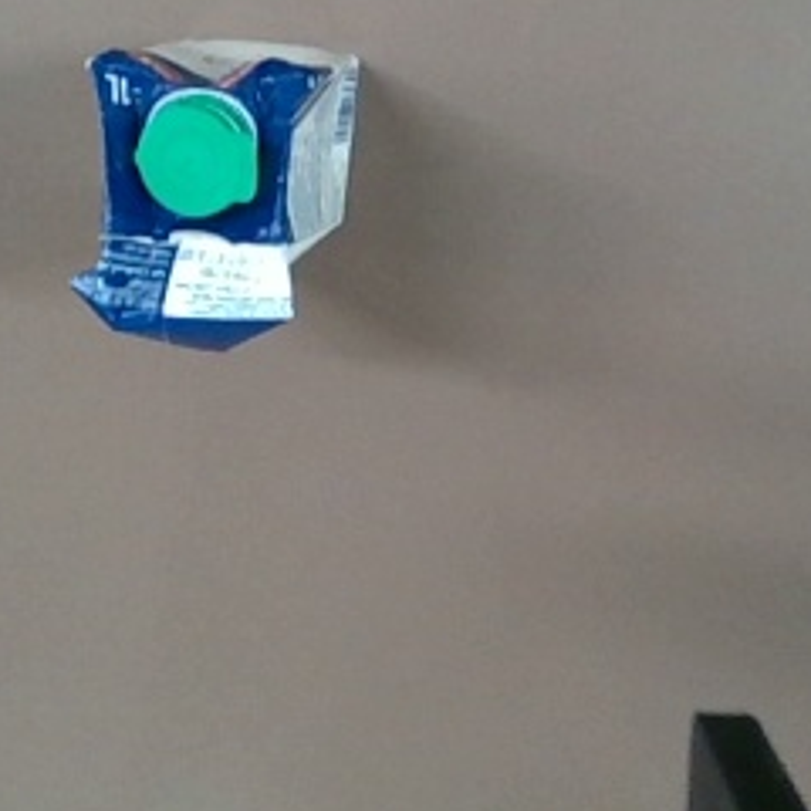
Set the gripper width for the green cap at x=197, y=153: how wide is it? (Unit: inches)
1.3 inches

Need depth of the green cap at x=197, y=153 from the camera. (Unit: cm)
34.7 centimeters

